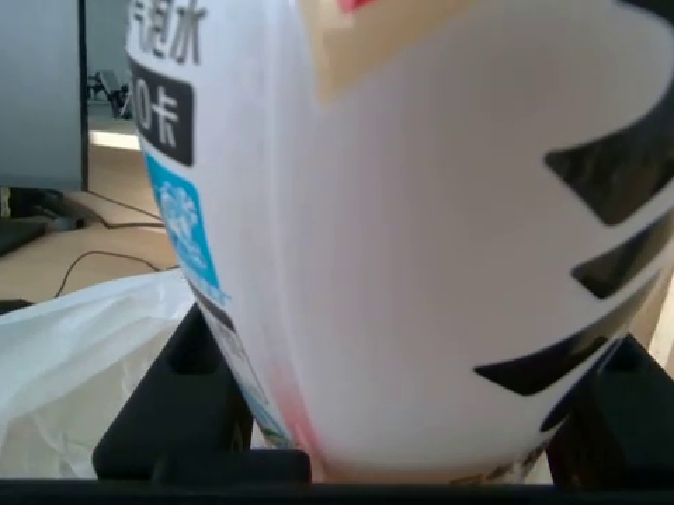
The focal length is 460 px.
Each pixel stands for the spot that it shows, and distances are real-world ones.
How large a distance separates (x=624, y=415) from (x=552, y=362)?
0.87 inches

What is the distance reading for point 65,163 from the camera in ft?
1.99

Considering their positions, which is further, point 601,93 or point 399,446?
point 399,446

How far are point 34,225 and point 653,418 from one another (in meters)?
0.86

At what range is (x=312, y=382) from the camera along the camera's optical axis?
62mm

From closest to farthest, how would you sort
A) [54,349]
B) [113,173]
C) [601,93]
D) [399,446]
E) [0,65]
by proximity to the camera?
[601,93]
[399,446]
[54,349]
[0,65]
[113,173]

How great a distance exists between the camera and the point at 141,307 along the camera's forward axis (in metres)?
0.37

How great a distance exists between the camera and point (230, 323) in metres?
0.07

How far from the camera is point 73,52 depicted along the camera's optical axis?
58.4 centimetres

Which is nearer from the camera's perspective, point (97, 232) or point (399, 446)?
point (399, 446)

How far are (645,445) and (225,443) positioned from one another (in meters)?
0.06

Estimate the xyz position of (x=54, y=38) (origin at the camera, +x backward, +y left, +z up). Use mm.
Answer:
(-585, 356, 270)

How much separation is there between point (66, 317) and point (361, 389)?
34.1 centimetres

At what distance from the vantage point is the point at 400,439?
0.215 feet

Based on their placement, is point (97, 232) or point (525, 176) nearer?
point (525, 176)

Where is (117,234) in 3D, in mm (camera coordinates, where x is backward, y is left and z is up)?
(-759, 359, 28)

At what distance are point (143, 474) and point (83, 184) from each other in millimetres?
638

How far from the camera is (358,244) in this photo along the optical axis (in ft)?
0.17

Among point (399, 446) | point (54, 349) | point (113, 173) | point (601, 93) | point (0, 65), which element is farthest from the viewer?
point (113, 173)

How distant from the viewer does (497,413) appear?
0.210 feet

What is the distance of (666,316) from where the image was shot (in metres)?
0.41

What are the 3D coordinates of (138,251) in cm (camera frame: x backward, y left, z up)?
(-69.9, 29.9, 0.1)
